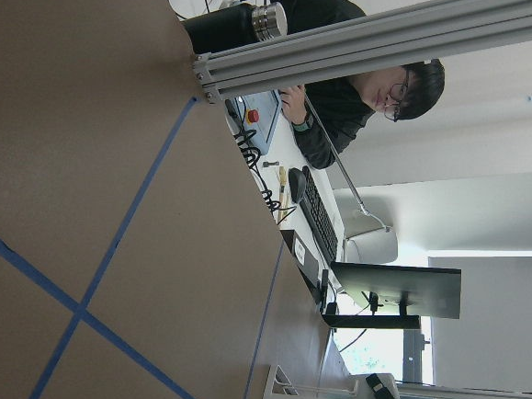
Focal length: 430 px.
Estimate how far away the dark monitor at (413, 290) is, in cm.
113.0
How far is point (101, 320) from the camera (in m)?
0.432
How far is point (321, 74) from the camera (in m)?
0.572
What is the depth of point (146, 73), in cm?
52.2
